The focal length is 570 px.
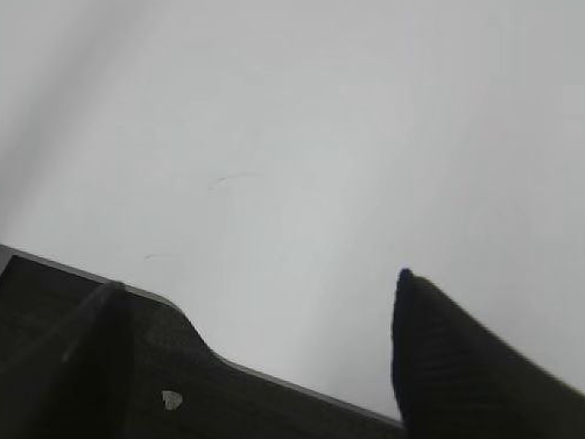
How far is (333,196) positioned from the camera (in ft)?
1.312

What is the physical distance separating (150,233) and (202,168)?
0.062 metres

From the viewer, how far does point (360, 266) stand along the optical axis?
1.229 ft

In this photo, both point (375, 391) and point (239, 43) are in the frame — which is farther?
point (239, 43)

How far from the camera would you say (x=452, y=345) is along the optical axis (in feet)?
0.321

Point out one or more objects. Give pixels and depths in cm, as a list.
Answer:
- floor [242, 426]: 100.6 cm

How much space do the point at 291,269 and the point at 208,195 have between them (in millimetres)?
83

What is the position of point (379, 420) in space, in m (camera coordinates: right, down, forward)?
(0.049, 0.115, 0.337)

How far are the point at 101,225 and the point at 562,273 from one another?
304 millimetres

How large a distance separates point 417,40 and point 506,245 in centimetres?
18.6

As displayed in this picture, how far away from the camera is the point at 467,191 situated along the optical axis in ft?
1.302

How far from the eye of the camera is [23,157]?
42.9 centimetres

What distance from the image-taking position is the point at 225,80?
454mm

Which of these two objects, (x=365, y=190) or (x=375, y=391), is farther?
(x=365, y=190)

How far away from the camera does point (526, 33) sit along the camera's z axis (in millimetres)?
459

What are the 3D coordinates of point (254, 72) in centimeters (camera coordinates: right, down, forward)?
(-3.1, -11.9, 45.6)

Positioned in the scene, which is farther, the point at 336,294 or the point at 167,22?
the point at 167,22

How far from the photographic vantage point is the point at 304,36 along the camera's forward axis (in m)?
0.471
